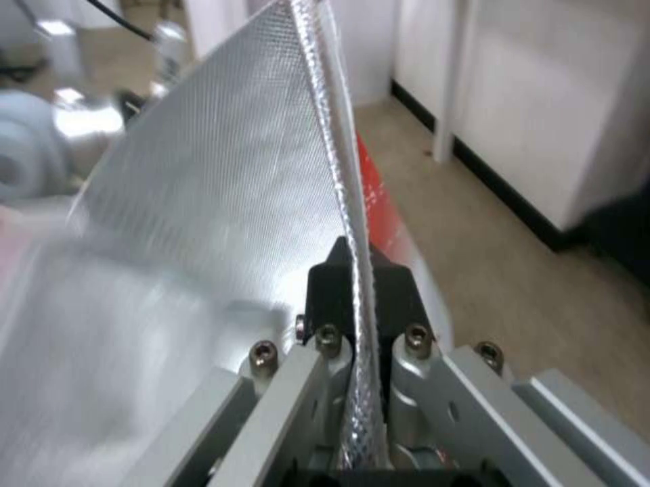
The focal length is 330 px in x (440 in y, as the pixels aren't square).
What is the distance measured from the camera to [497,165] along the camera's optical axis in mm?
1052

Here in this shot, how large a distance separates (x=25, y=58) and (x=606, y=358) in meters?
2.848

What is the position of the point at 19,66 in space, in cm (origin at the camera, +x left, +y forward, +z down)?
(173.8, 182.2, -74.7)

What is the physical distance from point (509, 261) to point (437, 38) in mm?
681

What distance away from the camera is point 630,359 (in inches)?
28.29

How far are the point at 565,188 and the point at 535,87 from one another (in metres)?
0.215

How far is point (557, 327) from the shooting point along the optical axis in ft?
2.530

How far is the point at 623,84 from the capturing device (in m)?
0.692

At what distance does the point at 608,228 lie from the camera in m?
0.858

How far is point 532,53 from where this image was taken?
86.0cm

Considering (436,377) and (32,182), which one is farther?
(32,182)

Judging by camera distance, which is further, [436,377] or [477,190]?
[477,190]

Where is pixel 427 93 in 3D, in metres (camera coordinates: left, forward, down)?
(-0.403, 1.328, -0.457)

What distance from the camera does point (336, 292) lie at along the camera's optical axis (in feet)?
0.356

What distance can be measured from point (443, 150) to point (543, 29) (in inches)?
16.27

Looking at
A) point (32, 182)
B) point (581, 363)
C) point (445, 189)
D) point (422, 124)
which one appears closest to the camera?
point (32, 182)

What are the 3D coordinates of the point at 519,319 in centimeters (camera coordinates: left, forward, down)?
(-46.2, 79.0, 13.8)

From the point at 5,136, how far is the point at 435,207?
3.233 feet

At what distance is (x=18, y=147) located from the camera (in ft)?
1.069

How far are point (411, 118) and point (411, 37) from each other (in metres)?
0.242

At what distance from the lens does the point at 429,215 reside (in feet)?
3.379

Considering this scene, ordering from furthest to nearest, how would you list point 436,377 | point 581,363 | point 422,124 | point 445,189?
point 422,124, point 445,189, point 581,363, point 436,377

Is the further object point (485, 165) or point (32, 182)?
point (485, 165)
